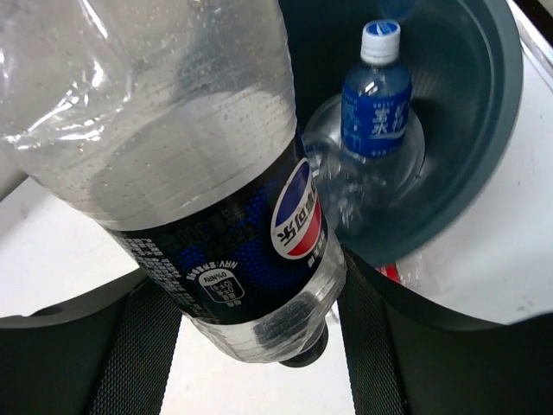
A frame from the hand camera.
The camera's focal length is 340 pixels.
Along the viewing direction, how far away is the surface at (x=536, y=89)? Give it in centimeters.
Approximately 38.5 cm.
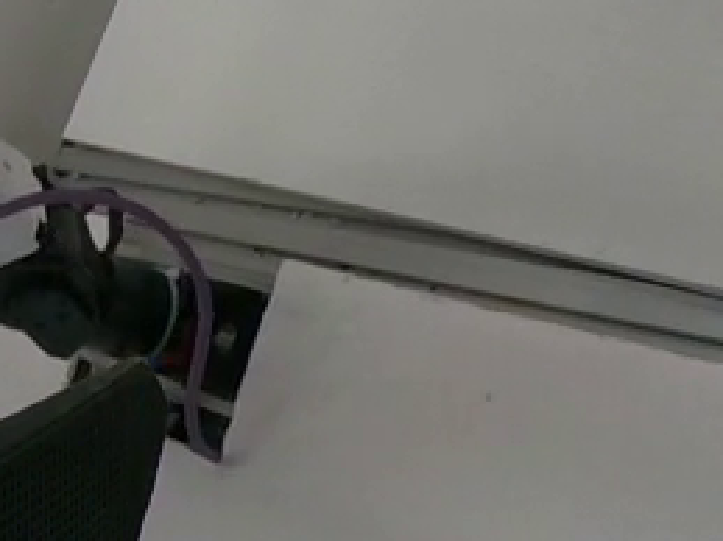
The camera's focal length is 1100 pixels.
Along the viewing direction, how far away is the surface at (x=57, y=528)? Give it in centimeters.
Approximately 12.4 cm.
